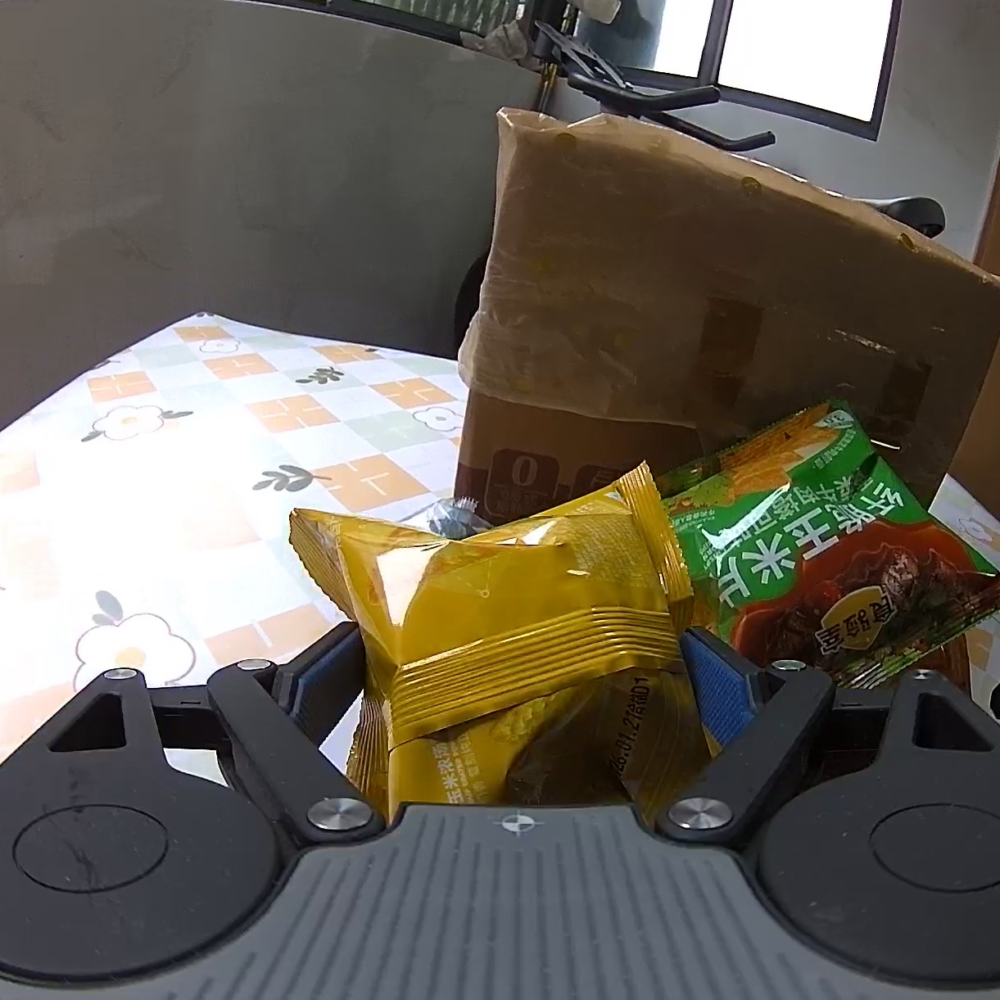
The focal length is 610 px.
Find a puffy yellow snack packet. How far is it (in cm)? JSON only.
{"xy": [529, 676], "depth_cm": 11.1}
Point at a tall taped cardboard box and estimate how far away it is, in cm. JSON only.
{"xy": [675, 291], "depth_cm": 26.0}
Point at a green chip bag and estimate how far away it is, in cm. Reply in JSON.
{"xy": [811, 554], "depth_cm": 18.8}
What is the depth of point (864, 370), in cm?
27.3
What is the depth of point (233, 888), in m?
0.043
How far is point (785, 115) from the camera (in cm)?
110.3
